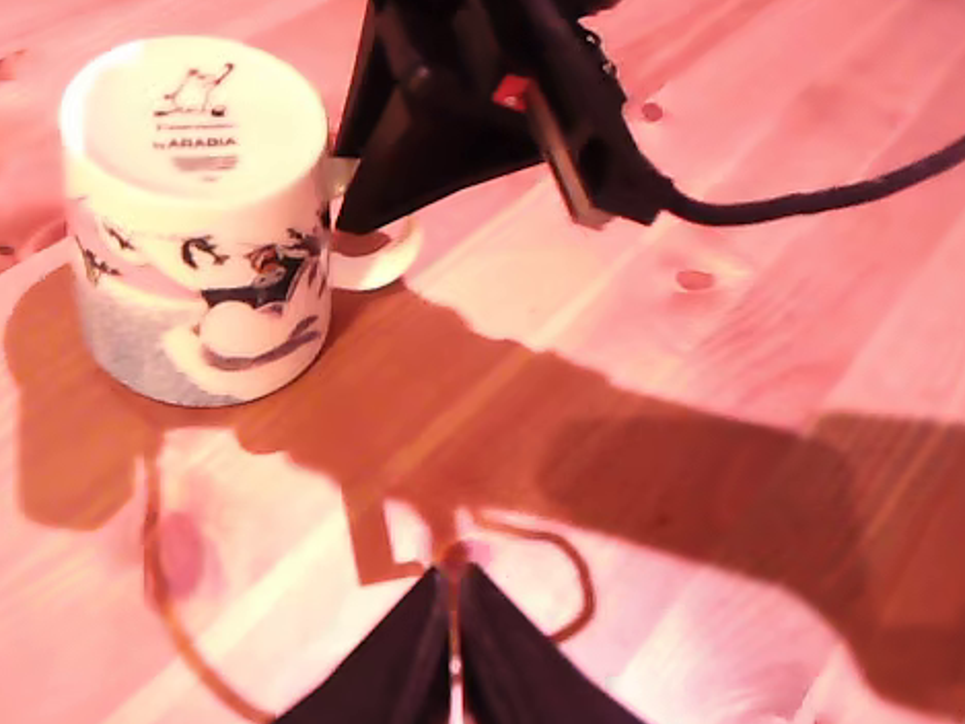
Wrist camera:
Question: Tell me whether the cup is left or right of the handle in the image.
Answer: left

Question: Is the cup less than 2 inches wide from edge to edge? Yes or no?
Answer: No

